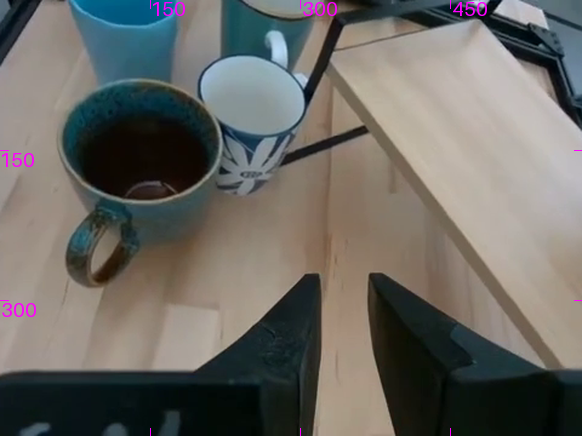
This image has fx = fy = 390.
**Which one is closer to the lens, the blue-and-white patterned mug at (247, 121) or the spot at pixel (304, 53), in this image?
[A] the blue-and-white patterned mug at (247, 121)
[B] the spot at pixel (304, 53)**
A

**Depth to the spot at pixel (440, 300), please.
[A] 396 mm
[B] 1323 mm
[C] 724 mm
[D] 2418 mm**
A

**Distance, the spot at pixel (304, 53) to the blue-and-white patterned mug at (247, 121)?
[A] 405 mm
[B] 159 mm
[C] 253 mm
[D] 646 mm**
C

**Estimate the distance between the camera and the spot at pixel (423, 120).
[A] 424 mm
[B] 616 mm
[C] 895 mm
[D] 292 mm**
D

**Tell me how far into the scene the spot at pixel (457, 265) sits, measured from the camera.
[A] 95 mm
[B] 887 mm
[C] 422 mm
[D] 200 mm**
C

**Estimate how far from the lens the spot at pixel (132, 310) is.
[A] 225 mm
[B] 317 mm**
B

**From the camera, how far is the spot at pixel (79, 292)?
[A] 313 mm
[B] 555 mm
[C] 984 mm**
A

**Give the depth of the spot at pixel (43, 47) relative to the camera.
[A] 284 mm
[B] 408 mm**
B

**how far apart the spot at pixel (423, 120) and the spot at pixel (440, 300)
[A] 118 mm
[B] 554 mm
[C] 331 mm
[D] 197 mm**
D

